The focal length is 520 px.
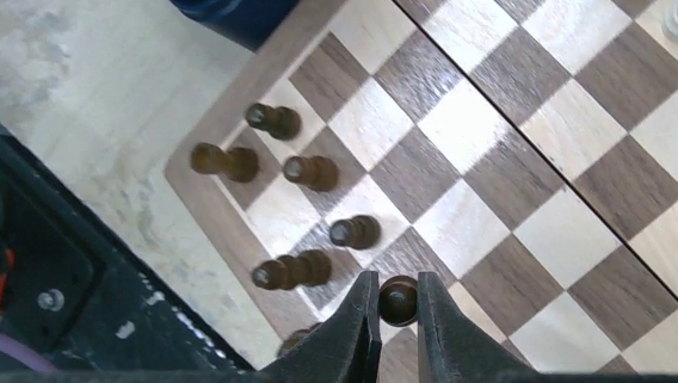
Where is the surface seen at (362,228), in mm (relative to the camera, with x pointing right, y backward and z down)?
(10, -216, 16)

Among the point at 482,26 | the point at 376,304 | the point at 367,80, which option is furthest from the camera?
the point at 367,80

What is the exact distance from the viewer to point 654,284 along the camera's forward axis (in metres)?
0.18

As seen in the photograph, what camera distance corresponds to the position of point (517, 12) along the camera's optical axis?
206mm

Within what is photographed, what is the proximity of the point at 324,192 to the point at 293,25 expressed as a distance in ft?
0.26

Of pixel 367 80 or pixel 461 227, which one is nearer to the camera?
pixel 461 227

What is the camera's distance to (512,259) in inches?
7.86

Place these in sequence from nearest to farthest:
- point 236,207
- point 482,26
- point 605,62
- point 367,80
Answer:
point 605,62
point 482,26
point 367,80
point 236,207

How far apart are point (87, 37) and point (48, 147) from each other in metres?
0.07

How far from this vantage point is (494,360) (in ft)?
0.26

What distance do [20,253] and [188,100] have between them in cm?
14.7

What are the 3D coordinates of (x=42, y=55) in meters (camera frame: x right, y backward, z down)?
(-0.189, -0.365, -0.087)

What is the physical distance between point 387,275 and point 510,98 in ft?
0.29

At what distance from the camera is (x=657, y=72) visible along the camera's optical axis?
0.18 metres

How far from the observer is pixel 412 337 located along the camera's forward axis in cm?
21.6

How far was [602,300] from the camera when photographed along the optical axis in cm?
18.3

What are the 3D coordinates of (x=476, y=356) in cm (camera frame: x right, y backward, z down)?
(2.2, -8.1, 2.7)

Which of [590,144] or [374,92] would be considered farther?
[374,92]

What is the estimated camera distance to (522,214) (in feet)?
0.65

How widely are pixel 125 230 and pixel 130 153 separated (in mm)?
46

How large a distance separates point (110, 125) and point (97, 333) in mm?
125

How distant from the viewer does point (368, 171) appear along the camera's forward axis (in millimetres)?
230

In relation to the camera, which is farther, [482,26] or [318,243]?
[318,243]
